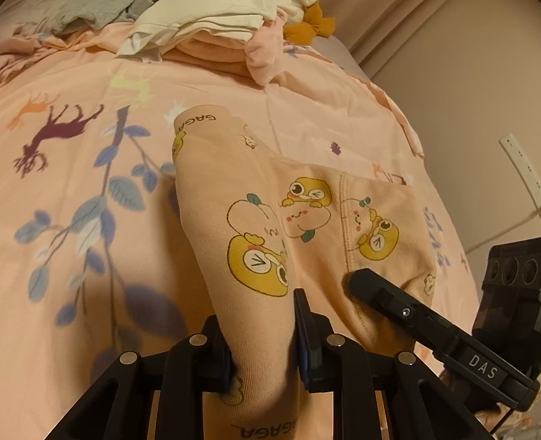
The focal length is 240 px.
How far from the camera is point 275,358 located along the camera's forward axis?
75mm

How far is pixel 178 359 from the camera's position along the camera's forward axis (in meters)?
0.063

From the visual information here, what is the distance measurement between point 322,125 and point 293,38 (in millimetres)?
337

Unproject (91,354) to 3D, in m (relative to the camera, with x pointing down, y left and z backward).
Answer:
(0.085, 0.117, -0.102)

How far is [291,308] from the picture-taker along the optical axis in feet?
0.306

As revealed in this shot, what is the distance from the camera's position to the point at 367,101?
0.558 meters

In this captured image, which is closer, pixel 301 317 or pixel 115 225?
pixel 301 317

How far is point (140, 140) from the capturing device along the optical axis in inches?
8.28

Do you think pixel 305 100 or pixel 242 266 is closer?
pixel 242 266

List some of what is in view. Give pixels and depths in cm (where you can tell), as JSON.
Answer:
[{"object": "pink bedsheet", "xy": [60, 187]}, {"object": "peach garment", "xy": [233, 218], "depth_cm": 10.0}, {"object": "orange bow", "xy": [311, 20]}, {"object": "wall strip", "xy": [524, 176]}]

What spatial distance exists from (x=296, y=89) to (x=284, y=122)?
0.158 metres

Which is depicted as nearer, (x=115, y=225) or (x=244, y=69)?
(x=115, y=225)

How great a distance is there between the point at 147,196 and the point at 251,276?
14.6 cm

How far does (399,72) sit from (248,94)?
1.352m

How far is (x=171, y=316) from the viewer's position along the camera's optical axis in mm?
145

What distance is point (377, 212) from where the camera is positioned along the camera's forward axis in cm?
15.3

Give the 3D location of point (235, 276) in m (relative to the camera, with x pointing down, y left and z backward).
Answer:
(0.021, 0.013, -0.085)

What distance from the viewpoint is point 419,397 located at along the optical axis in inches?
1.66
